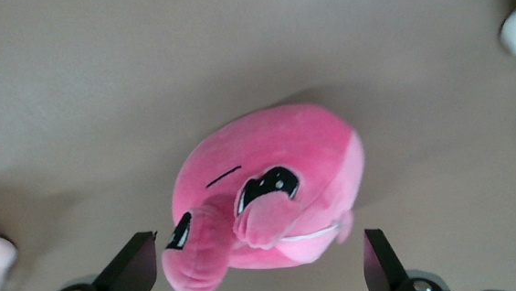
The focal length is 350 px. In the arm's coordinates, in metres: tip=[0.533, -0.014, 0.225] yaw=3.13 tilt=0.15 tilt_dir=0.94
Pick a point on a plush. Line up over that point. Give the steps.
Plush: pixel (266, 190)
Spot straight below the gripper: (275, 173)
Error right in the image ≈ -0.005 m
Error up in the image ≈ -0.006 m
Image right, in the arm's axes = (cos(yaw), sin(yaw)) = (cos(3.13), sin(3.13)) = (-1.000, 0.012)
Image up, in the arm's axes = (-sin(yaw), cos(yaw)) = (-0.012, -1.000)
Move = error right × image right + error up × image up = -0.005 × (-1.000, 0.012) + (-0.006) × (-0.012, -1.000) = (0.005, 0.006) m
Goal = tip + move = (0.533, -0.014) + (0.005, 0.006) = (0.538, -0.008) m
Length of the move = √(0.005² + 0.006²) = 0.008 m
Already lined up (within 0.02 m)? 0.008 < 0.02, so yes
